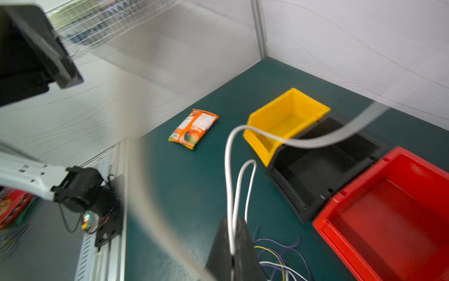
the orange snack packet - width	0.15 m.
camera range to the orange snack packet	0.56 m.
